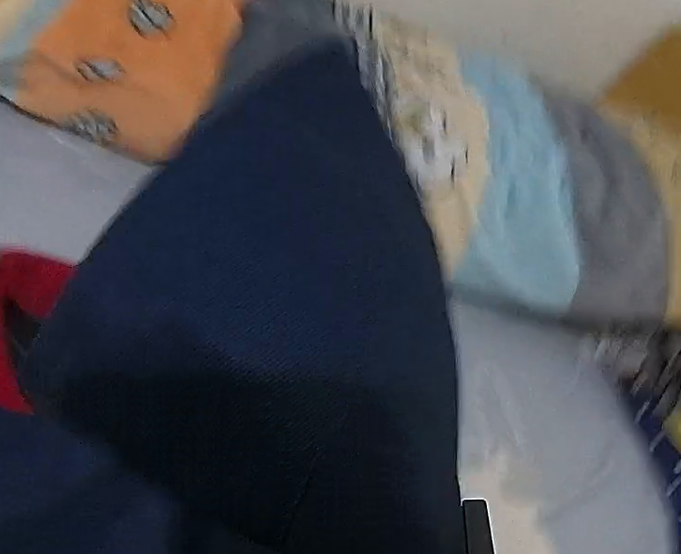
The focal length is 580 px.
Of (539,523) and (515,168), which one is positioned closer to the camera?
(539,523)

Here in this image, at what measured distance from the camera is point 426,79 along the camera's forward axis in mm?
606

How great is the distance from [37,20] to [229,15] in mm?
196

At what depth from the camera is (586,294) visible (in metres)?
0.59

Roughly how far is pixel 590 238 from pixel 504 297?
0.397 feet

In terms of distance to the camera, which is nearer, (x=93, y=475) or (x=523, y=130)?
(x=93, y=475)

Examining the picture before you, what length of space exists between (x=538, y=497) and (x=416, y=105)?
15.64 inches

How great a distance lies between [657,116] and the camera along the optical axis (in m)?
0.97

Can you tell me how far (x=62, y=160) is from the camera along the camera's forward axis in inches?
18.17

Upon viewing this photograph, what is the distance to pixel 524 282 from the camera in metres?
0.58

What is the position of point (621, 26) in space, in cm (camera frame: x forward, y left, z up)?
(99.2, -53.5, 53.3)

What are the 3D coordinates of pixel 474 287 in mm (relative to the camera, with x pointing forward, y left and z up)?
(585, -138, -10)

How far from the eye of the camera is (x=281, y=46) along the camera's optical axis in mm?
536

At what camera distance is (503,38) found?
1.00 meters

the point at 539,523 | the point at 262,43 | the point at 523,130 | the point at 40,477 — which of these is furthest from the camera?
the point at 523,130

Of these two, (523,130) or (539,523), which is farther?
(523,130)

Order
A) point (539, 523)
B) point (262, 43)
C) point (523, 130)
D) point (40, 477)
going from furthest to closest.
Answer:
point (523, 130) → point (262, 43) → point (539, 523) → point (40, 477)

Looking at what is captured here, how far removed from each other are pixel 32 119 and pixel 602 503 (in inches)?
25.54

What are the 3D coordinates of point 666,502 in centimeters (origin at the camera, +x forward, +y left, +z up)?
(48.9, -33.3, -22.8)

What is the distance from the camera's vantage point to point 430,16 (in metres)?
0.96

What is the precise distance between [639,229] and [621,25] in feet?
2.12

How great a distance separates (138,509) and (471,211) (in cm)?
42.7

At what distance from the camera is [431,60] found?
64.1cm
